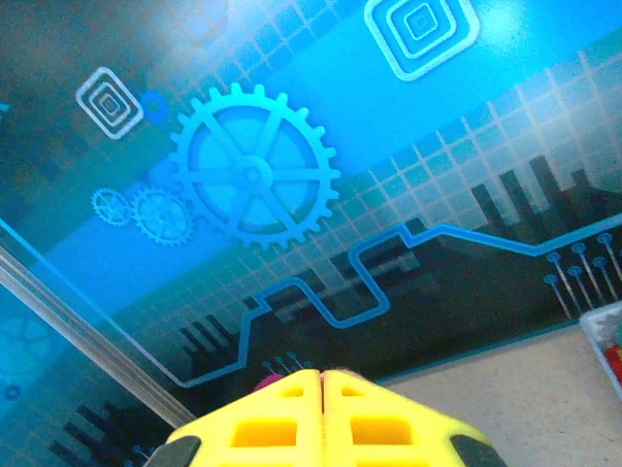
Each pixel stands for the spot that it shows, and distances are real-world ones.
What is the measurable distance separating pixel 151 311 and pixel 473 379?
0.669 meters

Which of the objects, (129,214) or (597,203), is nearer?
(597,203)

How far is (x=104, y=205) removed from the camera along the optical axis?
0.757 m

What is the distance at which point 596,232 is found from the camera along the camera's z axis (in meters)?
0.589

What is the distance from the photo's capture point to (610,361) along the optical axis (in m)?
0.500

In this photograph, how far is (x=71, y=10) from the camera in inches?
22.97

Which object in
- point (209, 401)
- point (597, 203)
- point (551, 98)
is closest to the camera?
point (551, 98)

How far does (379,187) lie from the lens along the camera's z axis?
2.060 feet

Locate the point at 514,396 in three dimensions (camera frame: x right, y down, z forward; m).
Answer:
(0.318, 0.255, 0.616)

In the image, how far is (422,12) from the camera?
1.627 feet

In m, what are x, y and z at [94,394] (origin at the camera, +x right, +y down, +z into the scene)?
(-0.494, 0.367, 0.913)

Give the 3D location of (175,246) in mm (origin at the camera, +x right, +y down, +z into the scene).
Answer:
(-258, 26, 775)

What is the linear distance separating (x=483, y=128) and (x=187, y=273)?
0.590 metres

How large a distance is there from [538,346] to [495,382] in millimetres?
95

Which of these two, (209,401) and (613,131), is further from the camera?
(209,401)

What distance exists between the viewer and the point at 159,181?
0.707 metres

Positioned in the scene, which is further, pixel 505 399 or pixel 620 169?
pixel 505 399

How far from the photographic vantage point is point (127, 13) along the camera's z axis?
57.0cm

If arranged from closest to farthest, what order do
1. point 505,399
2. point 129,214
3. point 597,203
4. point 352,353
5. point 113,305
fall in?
1. point 597,203
2. point 505,399
3. point 129,214
4. point 352,353
5. point 113,305

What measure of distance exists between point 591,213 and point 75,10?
798mm

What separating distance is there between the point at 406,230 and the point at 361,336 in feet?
0.840

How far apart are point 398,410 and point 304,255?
0.654 meters

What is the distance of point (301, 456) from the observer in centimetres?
5.8
